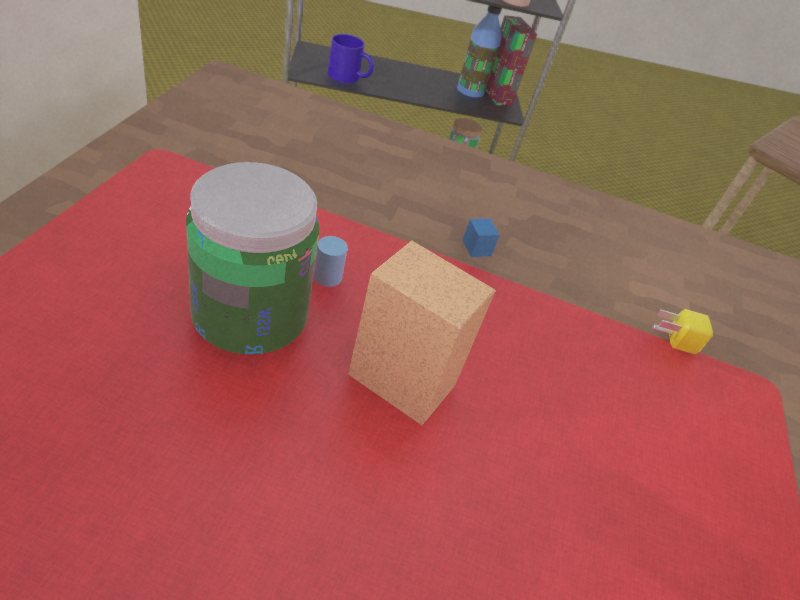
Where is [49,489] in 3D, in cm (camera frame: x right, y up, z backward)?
(-18.7, -10.1, -32.7)

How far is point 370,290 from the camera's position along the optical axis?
36.3 centimetres

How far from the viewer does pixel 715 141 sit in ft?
9.031

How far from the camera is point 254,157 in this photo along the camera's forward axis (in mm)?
583

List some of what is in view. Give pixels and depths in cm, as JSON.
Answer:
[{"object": "block", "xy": [480, 237], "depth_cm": 52.6}, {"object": "charger", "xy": [686, 330], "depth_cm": 49.0}]

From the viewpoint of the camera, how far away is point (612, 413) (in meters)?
0.444

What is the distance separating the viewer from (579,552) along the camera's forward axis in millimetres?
363

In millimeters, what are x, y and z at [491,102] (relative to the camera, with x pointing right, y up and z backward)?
(217, 468, -1458)

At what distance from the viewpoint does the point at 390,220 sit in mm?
555

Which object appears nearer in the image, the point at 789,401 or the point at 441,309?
the point at 441,309

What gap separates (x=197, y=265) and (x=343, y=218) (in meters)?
0.194

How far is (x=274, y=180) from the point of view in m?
0.382

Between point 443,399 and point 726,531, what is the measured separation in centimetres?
19.8

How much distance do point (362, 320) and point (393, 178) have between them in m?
0.259

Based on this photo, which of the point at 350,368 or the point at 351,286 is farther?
the point at 351,286

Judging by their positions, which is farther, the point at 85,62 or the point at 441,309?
the point at 85,62

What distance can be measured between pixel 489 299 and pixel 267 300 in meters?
0.135

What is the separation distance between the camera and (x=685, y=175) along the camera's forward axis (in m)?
2.459
